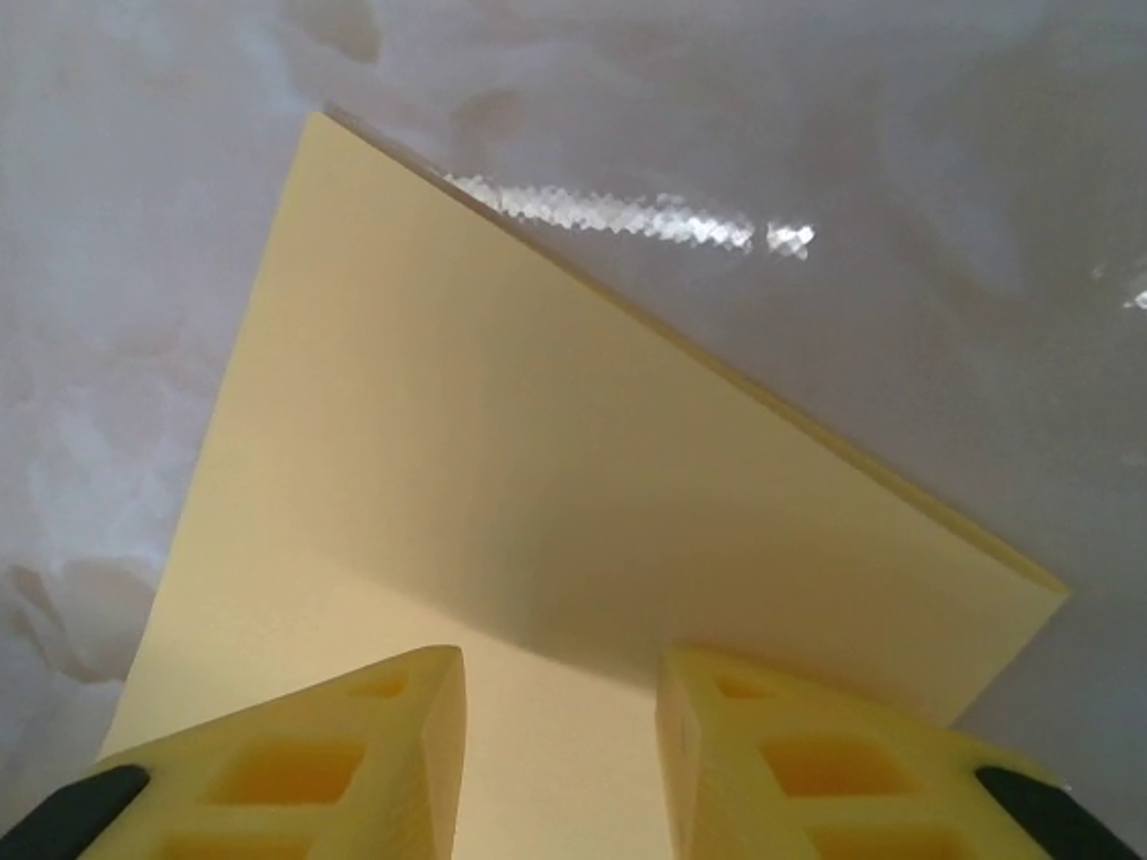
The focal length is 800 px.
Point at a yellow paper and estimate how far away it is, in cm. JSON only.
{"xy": [462, 452], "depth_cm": 9.7}
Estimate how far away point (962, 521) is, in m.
0.08
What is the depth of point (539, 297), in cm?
8.8
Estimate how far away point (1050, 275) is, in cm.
6.9
